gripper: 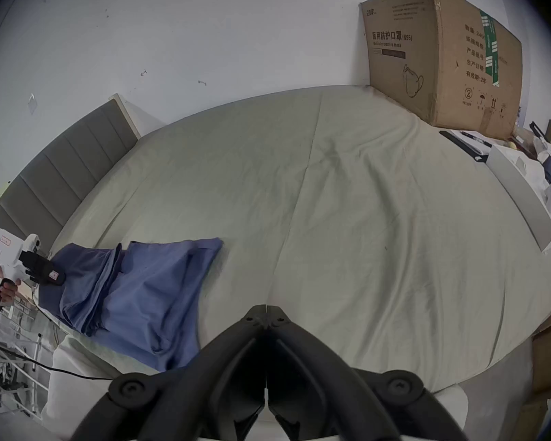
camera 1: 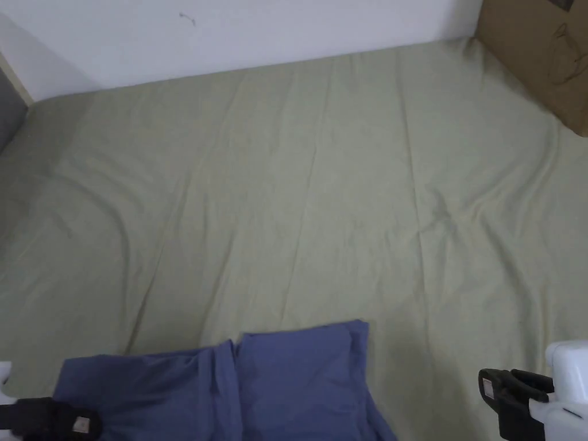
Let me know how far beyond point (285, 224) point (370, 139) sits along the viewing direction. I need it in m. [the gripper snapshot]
0.125 meters more distance.
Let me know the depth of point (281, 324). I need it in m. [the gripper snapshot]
Estimated at 0.080 meters.
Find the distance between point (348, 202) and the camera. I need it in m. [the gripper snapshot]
The depth is 0.291 meters.
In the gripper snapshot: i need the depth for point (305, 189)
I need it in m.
Its depth is about 0.328 meters.
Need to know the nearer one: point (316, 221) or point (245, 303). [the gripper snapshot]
I'd say point (245, 303).
